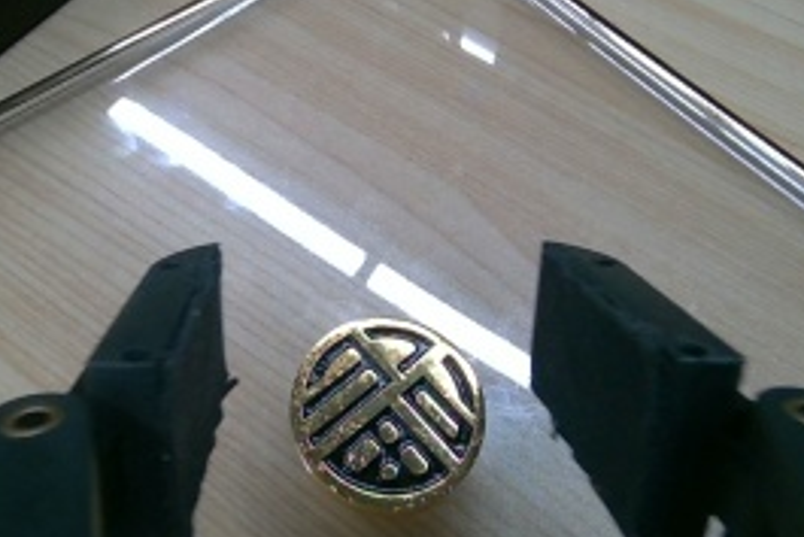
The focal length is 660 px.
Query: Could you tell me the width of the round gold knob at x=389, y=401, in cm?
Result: 3.2 centimetres
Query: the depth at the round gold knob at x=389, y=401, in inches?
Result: 4.4 inches
